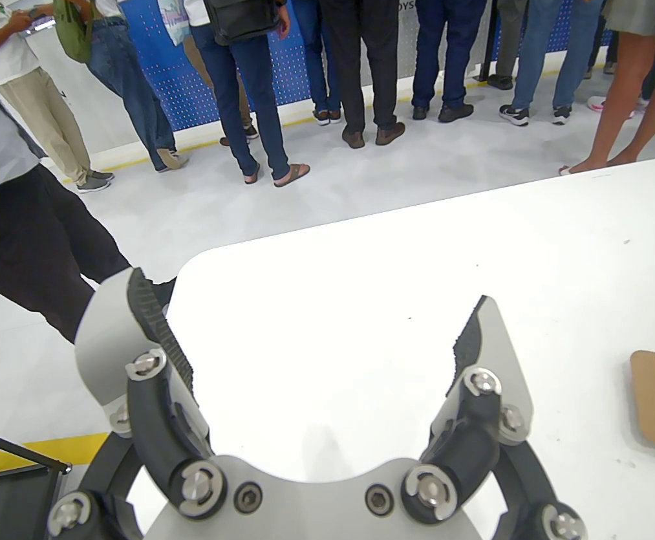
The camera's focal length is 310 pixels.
### what is distance of the point at (526,95) to the camera
1.90 meters

### Of the point at (194,97) and the point at (227,179), which has the smaller depth?
the point at (227,179)

### For my depth test, please say which of the point at (302,96) and the point at (255,457) is the farther object.
the point at (302,96)

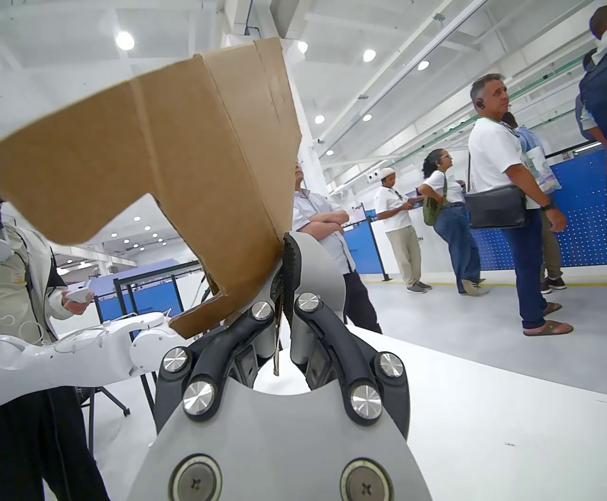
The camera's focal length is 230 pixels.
### what is distance of the point at (335,358) to the camera
0.07 meters

### Of the point at (391,218) and the point at (267,465), which has the smaller depth?
the point at (267,465)

### For my depth test, please say which of the point at (512,392) and the point at (475,171) is the farther object.
the point at (475,171)

